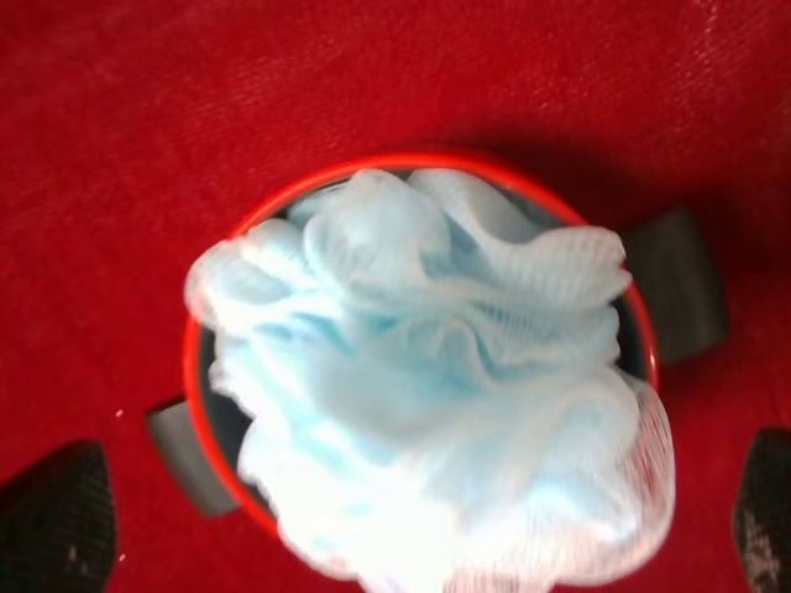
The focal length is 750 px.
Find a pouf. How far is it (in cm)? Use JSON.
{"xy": [433, 395], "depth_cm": 18.2}
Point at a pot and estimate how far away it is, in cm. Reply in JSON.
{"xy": [408, 162], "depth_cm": 20.9}
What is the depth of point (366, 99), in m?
0.273
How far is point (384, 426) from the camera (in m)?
0.183
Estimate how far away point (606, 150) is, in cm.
26.8
